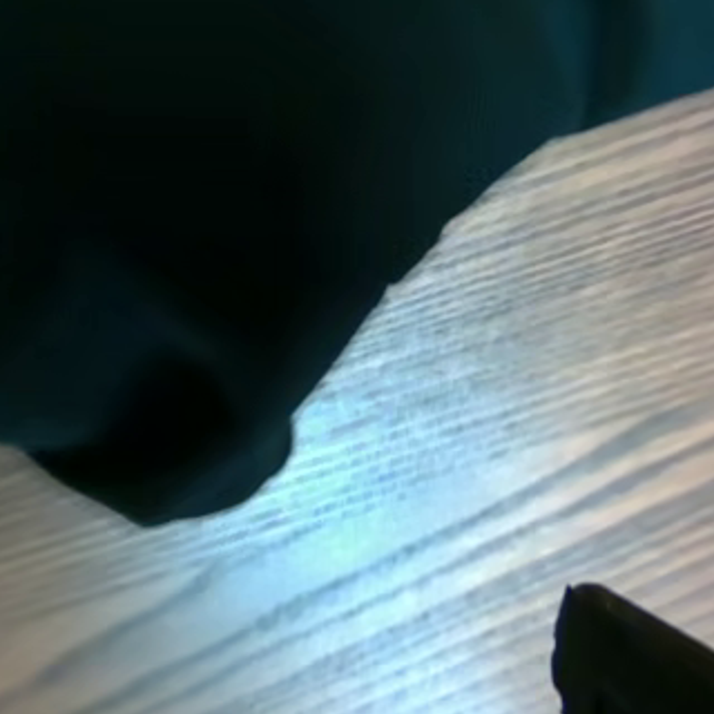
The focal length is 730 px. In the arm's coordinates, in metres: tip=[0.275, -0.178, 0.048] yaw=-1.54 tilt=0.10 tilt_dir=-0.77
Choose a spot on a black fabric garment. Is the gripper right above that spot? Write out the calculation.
Black fabric garment: pixel (14, 197)
Where the gripper would land: (227, 408)
Error right in the picture ≈ -0.039 m
Error up in the picture ≈ 0.043 m
Picture right, in the arm's axes = (cos(yaw), sin(yaw)) = (cos(-1.54), sin(-1.54)) = (0.031, -1.000)
Picture up, in the arm's axes = (-sin(yaw), cos(yaw)) = (1.000, 0.031)
Move = error right × picture right + error up × picture up = -0.039 × (0.031, -1.000) + 0.043 × (1.000, 0.031) = (0.042, 0.040) m
Target = tip + move = (0.275, -0.178) + (0.042, 0.040) = (0.317, -0.138) m
Distance to move = √(0.042² + 0.040²) = 0.058 m
Lined up (within 0.02 m)? 0.058 ≥ 0.02, so no
